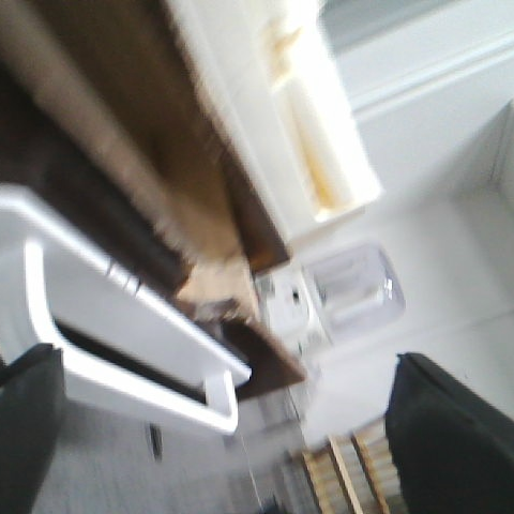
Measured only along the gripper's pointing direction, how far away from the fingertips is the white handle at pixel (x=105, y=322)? 7.6 centimetres from the fingertips.
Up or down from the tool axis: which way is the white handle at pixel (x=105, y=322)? The gripper should go down.
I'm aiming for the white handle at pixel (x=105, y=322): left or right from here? The white handle at pixel (x=105, y=322)? left.
